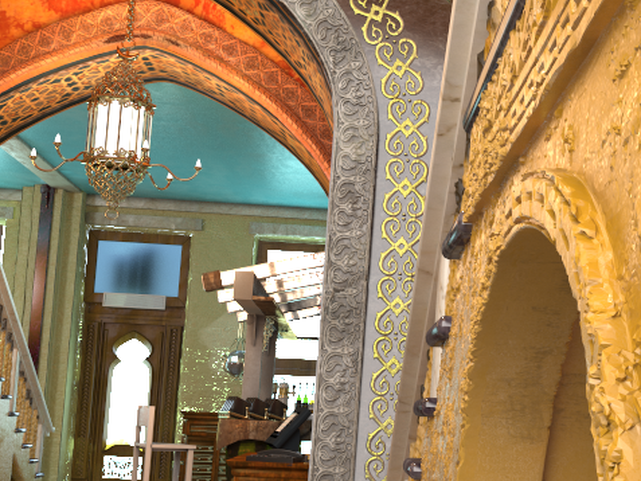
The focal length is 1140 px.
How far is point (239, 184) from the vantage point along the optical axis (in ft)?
53.4

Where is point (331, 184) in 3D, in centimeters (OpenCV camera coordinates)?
(6, -31, 655)

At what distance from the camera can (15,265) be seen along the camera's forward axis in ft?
57.2

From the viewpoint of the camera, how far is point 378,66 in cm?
675

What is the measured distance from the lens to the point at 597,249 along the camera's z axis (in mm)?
1072

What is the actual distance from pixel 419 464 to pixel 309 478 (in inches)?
121

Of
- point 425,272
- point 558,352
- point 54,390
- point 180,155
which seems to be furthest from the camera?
point 54,390

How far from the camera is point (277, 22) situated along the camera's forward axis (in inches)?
284

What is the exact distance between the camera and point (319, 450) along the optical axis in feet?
20.7

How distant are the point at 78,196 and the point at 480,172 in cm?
1598

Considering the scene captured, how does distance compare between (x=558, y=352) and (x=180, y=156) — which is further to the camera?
(x=180, y=156)

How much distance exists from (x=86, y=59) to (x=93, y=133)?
1.53 m

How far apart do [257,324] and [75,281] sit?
19.5 ft

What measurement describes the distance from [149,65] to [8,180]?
7.14m

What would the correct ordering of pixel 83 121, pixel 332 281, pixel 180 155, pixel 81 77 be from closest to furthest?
pixel 332 281 → pixel 81 77 → pixel 83 121 → pixel 180 155

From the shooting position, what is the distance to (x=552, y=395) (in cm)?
200

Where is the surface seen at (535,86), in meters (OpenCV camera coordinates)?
(0.27, -0.20, 1.47)

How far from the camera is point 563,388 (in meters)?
2.02

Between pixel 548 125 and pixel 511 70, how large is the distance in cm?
28

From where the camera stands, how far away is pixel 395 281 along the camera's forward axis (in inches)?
258

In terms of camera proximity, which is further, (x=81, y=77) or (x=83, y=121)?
(x=83, y=121)

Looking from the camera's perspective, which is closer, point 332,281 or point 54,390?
point 332,281

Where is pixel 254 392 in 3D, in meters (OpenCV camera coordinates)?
(-0.66, 1.61, 12.16)
